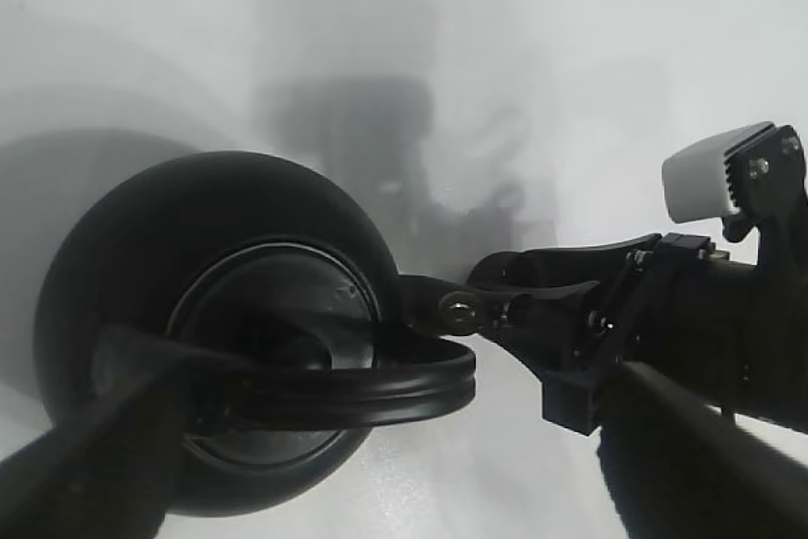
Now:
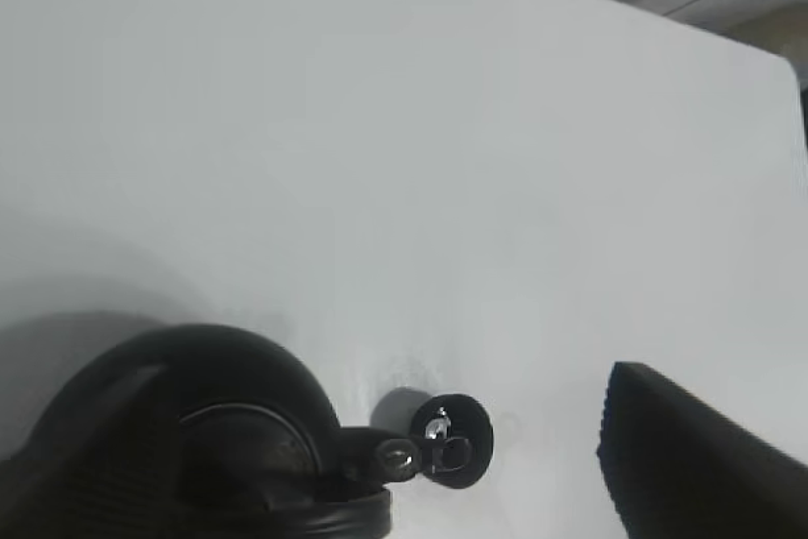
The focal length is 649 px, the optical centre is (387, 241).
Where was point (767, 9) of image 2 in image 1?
out of view
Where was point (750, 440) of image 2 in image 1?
on the gripper
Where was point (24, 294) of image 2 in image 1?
[29, 102]
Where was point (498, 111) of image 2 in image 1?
out of view
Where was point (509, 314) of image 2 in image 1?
[578, 163]
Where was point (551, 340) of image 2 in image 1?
[620, 195]
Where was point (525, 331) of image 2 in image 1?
[593, 183]
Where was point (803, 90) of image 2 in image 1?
out of view
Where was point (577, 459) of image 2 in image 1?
hidden
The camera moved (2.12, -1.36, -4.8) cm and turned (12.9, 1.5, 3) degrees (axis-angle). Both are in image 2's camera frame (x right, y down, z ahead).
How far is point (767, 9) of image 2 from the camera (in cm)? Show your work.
In image 1: out of view, so can't triangulate
Depth ≈ 72.6 cm
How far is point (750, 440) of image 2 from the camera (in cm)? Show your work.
In image 1: it moves with the camera, so can't triangulate
Depth ≈ 9.1 cm
